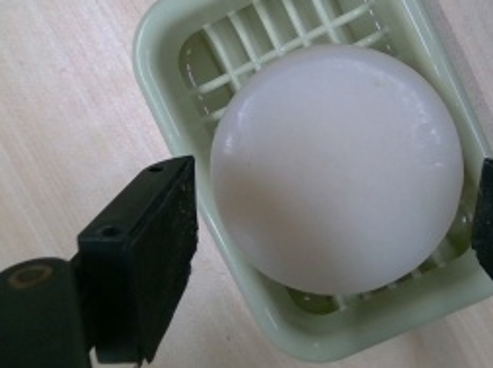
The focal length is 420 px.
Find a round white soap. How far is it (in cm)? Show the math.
Pixel: (336, 182)
Endpoints: (280, 57), (392, 280)
Span in pixels = sqrt((392 - 280)^2 + (280 - 57)^2) = 250 px
True span ≈ 6.2 cm
Depth = focal length * true span / span in pixels = 420 * 6.2 / 250 = 10.4 cm
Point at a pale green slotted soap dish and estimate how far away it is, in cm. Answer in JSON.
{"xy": [174, 26], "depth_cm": 12.2}
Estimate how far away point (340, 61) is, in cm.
10.0
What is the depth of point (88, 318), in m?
0.065
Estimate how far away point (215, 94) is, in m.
0.142
